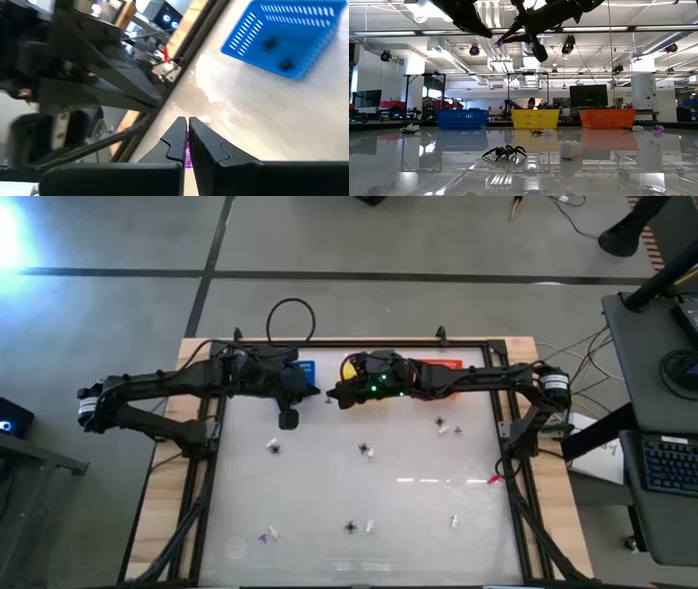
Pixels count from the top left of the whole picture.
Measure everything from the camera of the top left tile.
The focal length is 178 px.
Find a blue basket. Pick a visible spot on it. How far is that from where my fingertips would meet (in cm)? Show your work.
Where the fingertips would meet: at (190, 127), depth ≈ 10.9 cm
Blue basket: at (292, 35), depth ≈ 30.6 cm
Ahead = object depth - fingertip depth = 30.6 - 10.9 = 19.7 cm
Right of the fingertips ≈ 19.7 cm
Down from the fingertips ≈ -12.6 cm
Total distance = sqrt(ahead^2 + right^2 + down^2) = sqrt(19.7^2 + 19.7^2 + (-12.6)^2) = 30.6 cm
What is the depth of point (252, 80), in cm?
34.0
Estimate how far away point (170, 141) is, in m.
0.07
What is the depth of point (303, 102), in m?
0.26
